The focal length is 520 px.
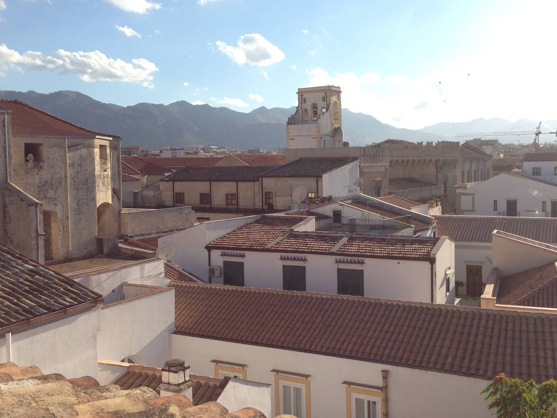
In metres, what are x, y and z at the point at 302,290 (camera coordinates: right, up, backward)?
(0.88, -2.97, -18.93)

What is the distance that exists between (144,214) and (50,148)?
21.2ft

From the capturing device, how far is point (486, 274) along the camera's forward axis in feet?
85.0

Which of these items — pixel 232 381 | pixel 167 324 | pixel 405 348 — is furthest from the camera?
pixel 167 324

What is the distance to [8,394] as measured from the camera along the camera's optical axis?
15.4 feet

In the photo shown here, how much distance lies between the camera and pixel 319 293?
1544 cm

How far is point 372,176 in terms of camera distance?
4128cm

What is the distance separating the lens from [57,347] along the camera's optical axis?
845 centimetres

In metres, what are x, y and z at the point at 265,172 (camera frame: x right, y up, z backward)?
(-0.87, 2.45, -34.87)

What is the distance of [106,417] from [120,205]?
23298 millimetres

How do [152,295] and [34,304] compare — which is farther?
[152,295]

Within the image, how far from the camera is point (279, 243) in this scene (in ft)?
65.2

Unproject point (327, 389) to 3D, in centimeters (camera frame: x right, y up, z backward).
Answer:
(121, -440, -1280)

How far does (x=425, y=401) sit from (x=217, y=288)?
751 cm

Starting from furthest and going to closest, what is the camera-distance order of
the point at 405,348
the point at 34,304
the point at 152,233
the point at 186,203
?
the point at 186,203 > the point at 152,233 > the point at 405,348 > the point at 34,304

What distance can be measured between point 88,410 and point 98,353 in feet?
29.5

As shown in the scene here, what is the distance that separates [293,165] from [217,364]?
2254 cm

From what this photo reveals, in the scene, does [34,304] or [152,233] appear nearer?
[34,304]

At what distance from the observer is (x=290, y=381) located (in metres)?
13.3

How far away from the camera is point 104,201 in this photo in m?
24.4

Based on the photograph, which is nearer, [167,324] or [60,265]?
[167,324]

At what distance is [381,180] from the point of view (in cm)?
4231

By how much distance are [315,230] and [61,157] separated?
11153 mm
